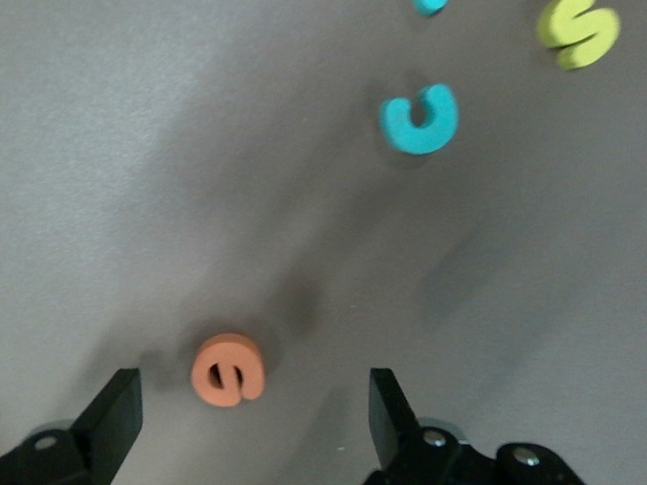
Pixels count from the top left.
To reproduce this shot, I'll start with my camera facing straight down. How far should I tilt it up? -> 17 degrees
